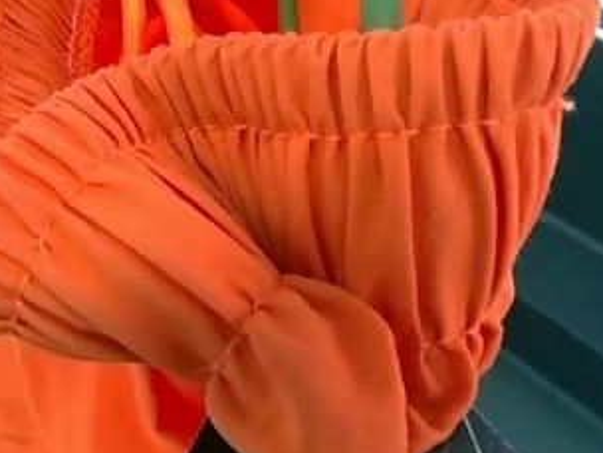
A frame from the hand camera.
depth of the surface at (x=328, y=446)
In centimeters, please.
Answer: 5.9
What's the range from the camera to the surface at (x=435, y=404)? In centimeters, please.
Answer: 6.6
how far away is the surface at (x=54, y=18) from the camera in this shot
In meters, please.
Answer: 0.137
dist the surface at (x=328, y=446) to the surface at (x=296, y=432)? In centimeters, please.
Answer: 0.3
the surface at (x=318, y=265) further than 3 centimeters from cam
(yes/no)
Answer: yes
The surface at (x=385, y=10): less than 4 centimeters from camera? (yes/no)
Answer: no
